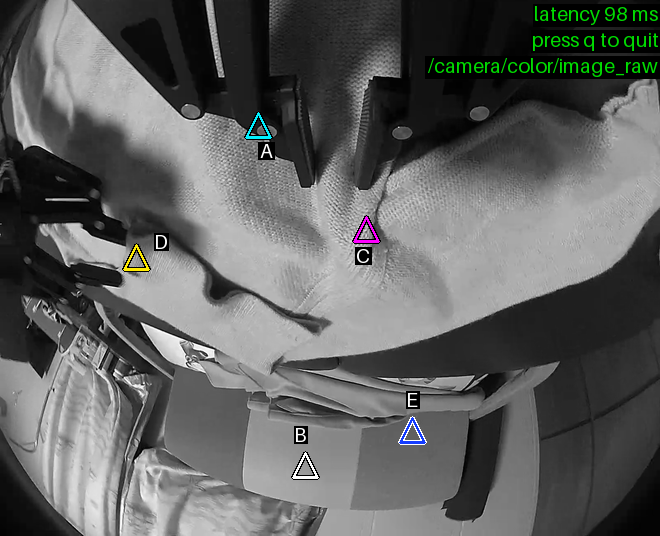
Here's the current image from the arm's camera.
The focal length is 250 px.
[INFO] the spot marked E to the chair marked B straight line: 36.2 cm.
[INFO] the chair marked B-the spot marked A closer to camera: The spot marked A.
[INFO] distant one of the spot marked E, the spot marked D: The spot marked E.
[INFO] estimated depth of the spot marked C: 12.6 cm.
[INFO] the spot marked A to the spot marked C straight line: 7.3 cm.
